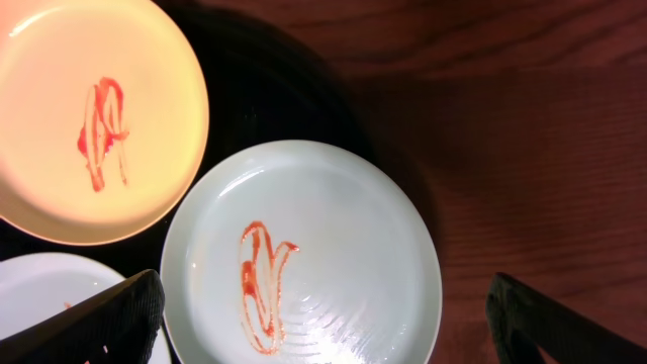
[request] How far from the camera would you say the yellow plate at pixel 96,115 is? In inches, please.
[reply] Depth: 9.5 inches.
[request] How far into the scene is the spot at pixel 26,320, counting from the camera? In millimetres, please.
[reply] It's about 243 millimetres away.
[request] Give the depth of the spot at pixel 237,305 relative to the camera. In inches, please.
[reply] Depth: 9.0 inches.
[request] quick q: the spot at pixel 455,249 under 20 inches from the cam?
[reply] Yes.
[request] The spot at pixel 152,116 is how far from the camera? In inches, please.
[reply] The depth is 9.4 inches.
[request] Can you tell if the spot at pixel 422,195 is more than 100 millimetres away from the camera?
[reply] Yes.
